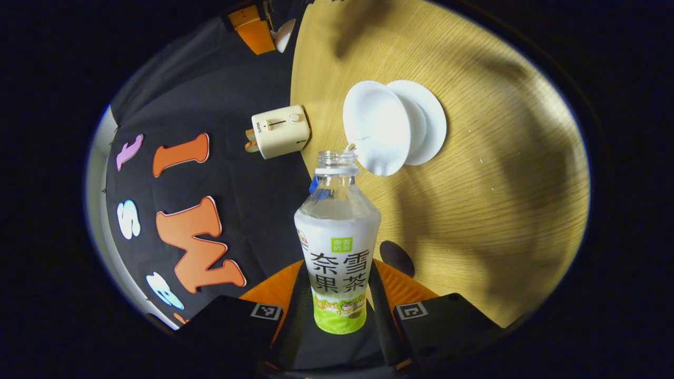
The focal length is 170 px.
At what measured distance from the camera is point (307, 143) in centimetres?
55.0

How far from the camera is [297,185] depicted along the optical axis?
2.077 feet

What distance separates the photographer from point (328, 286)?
106 mm

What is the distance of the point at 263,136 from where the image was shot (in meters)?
0.41

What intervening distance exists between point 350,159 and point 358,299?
0.13 meters

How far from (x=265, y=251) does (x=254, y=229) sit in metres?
0.10

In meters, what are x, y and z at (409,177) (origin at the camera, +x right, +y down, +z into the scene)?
(0.092, -0.023, 0.197)

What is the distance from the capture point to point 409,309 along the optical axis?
0.06 metres

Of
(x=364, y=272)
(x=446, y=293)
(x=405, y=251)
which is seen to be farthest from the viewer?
(x=405, y=251)

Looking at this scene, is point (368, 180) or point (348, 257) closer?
point (348, 257)

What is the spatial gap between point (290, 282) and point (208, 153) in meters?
0.61

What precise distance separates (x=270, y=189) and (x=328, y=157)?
1.745 ft

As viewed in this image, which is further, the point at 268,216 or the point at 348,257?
the point at 268,216

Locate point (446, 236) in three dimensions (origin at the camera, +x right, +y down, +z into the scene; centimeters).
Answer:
(13.3, 6.0, 16.8)

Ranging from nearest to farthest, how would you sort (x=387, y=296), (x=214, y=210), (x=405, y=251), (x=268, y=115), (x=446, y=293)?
(x=387, y=296), (x=446, y=293), (x=405, y=251), (x=268, y=115), (x=214, y=210)

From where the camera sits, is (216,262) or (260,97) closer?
(216,262)

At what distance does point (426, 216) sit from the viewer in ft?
0.63

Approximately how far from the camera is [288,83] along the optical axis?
586 millimetres

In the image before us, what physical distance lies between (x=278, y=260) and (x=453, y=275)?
0.56m

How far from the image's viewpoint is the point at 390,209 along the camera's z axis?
0.26 m

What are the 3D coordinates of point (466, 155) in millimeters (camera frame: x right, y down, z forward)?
(117, -39, 115)

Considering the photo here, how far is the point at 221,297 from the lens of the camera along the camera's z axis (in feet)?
0.21

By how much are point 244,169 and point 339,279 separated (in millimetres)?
575
